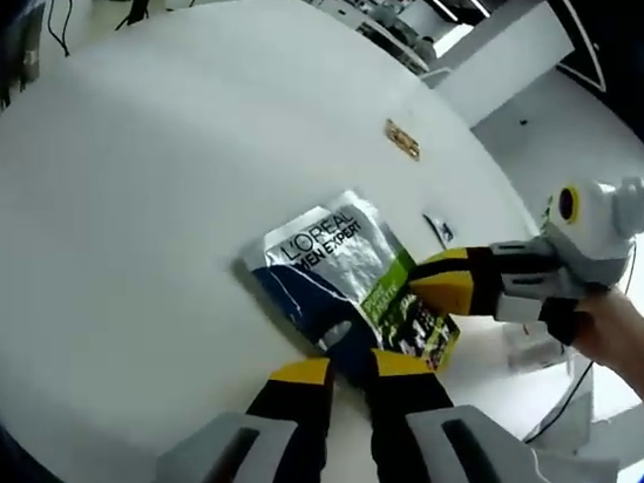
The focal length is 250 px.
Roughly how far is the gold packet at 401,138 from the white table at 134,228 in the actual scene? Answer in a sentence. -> The gold packet at 401,138 and the white table at 134,228 sit about 0.332 m from each other.
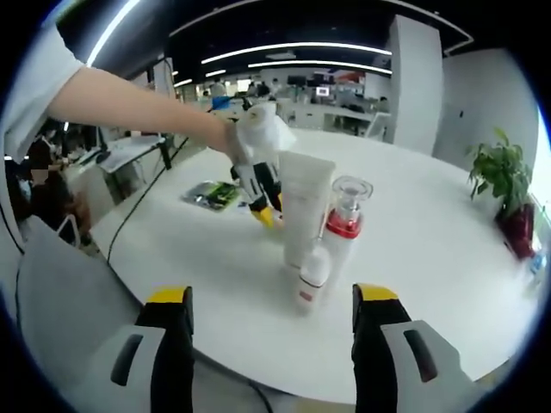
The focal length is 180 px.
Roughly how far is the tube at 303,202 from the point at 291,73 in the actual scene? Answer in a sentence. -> The tube at 303,202 and the point at 291,73 sit about 5.162 m from each other.
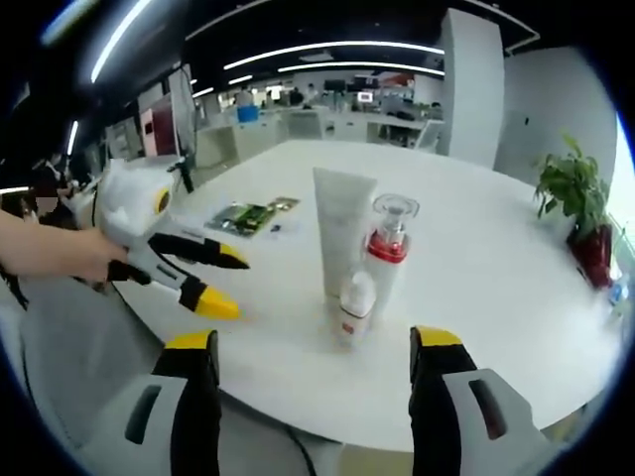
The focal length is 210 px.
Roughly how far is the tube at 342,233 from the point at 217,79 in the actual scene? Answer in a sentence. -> The tube at 342,233 and the point at 217,79 sit about 5.663 m from each other.
